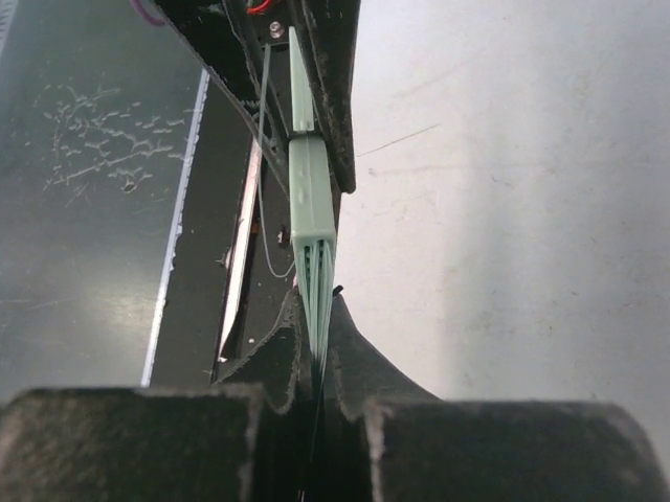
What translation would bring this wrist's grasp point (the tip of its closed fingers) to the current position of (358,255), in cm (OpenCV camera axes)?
(2.3, -1.3, 18.5)

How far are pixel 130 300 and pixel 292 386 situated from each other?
36.0 centimetres

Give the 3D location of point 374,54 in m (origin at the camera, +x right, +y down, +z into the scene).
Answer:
(0.032, -0.164, 0.376)

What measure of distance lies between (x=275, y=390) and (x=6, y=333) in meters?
0.481

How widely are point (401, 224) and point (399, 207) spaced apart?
0.53 inches

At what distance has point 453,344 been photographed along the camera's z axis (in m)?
0.296

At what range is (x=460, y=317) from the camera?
0.982ft

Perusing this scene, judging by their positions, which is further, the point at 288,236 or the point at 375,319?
the point at 288,236

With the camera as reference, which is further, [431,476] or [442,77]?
[442,77]

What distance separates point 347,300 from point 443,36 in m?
0.223

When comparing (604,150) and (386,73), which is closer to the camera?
(604,150)

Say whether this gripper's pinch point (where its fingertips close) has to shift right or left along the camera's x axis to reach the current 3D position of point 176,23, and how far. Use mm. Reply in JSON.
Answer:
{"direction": "left", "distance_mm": 26}

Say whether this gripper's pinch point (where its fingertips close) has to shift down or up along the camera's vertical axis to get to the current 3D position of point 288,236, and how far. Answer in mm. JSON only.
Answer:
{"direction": "up", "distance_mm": 28}

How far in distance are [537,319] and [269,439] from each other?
0.275 m

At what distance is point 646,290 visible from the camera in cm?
26.8

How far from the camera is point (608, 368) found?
0.264 meters

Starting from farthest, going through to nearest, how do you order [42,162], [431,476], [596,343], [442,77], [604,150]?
[42,162], [442,77], [604,150], [596,343], [431,476]

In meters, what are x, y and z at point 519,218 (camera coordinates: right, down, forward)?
(0.123, -0.022, 0.303)

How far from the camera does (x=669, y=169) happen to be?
11.05 inches

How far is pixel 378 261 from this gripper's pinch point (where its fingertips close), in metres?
0.183

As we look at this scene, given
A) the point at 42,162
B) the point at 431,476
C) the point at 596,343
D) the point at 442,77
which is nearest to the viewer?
the point at 431,476

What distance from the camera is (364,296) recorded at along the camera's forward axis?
12.80 inches

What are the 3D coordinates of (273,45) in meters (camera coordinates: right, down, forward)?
(-0.056, -0.186, 0.405)

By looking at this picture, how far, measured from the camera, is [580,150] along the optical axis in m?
0.301

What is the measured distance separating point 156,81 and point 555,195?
387mm

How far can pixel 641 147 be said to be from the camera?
28.9cm

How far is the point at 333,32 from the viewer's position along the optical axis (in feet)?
0.324
